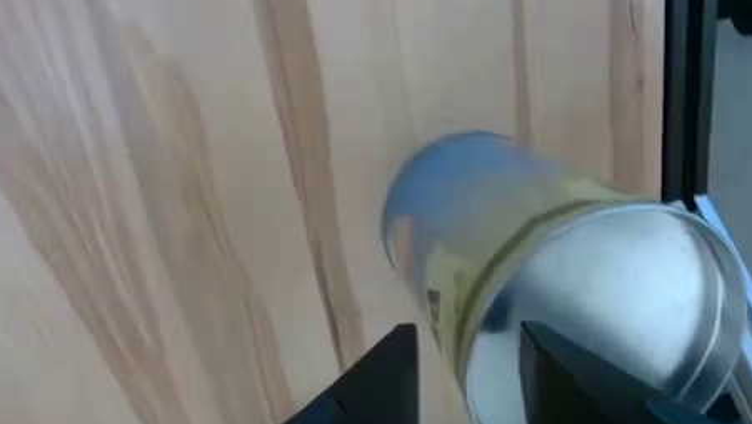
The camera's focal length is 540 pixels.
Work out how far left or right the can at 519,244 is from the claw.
1.1 centimetres right.
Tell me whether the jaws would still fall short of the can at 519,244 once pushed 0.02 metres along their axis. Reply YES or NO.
NO.
